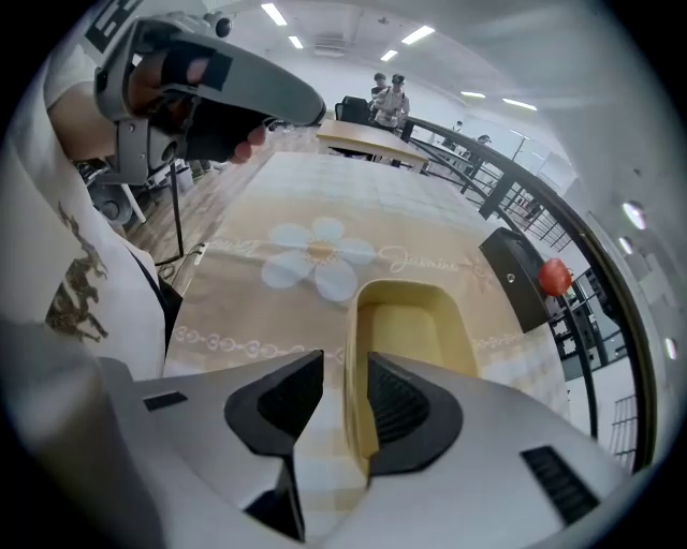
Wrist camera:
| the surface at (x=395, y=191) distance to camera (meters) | 0.442 |
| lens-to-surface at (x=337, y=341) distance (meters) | 0.181 |
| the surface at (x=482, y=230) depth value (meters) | 0.438 |
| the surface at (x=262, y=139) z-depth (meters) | 0.097 |
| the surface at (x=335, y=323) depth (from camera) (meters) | 0.193 |
